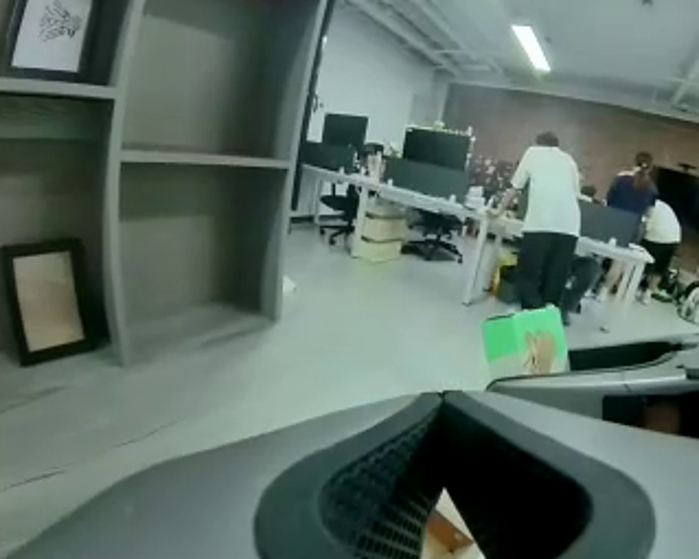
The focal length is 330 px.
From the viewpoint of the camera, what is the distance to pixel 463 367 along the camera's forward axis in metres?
1.662

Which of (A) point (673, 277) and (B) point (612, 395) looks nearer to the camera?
(B) point (612, 395)

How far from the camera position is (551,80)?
138.26 inches

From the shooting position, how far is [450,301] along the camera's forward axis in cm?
246.5

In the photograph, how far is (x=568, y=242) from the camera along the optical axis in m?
1.610

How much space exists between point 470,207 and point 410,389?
1.420 m

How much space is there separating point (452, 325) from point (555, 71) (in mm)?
4015

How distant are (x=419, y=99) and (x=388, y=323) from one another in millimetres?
3748

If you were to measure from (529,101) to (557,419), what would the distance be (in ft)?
16.739

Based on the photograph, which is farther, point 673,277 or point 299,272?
point 673,277

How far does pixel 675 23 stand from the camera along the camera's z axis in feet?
4.663

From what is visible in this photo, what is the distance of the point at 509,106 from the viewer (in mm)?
3953

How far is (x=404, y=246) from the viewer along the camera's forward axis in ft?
11.592

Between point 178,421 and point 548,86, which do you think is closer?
point 178,421

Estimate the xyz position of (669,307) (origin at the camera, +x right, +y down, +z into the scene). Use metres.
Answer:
(3.786, 0.482, 2.849)

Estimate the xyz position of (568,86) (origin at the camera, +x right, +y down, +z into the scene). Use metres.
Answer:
(2.915, -2.656, 3.399)

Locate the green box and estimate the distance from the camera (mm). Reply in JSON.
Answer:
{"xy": [526, 336], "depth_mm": 153}

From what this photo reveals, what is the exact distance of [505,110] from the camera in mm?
4008
